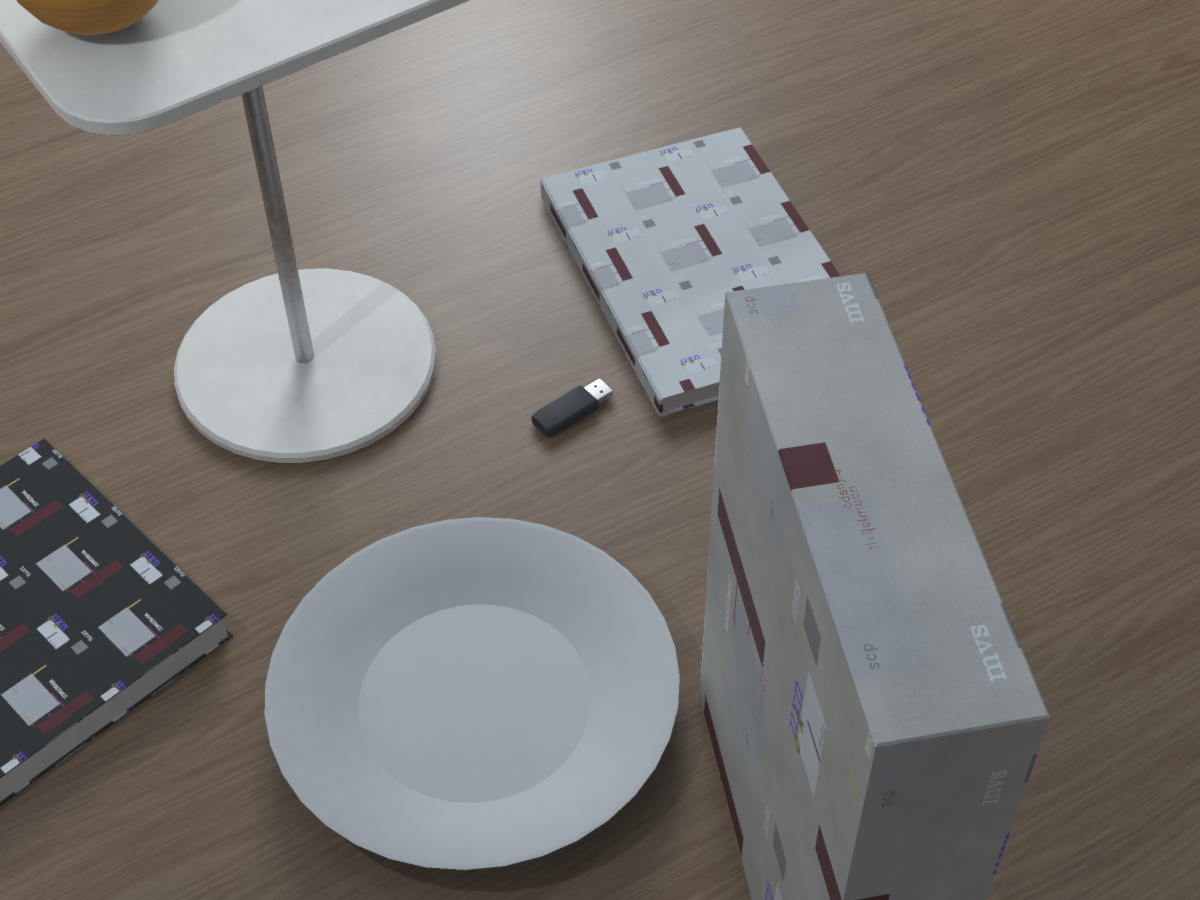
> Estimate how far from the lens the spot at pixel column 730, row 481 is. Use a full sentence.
From the viewpoint of this photo, the spot at pixel column 730, row 481 is 69.2 centimetres away.
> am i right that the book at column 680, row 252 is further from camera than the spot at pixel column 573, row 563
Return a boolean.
true
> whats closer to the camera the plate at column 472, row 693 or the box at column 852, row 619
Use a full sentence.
Between the box at column 852, row 619 and the plate at column 472, row 693, the nearer to the camera turns out to be the box.
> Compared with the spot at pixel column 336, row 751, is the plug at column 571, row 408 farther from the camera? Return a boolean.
true
